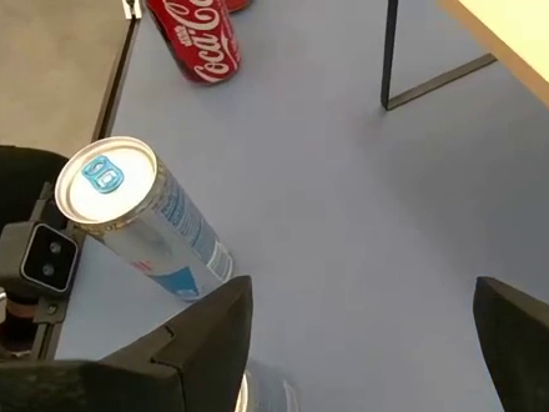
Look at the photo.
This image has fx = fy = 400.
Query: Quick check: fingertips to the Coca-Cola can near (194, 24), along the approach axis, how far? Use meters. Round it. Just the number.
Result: 0.29
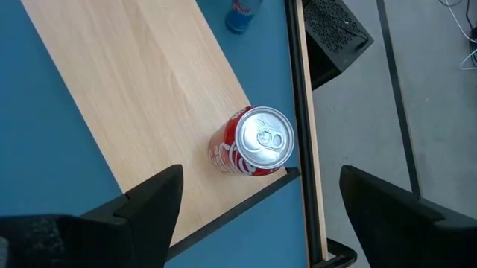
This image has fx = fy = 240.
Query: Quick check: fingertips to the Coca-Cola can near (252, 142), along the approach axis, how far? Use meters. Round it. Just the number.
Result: 0.09
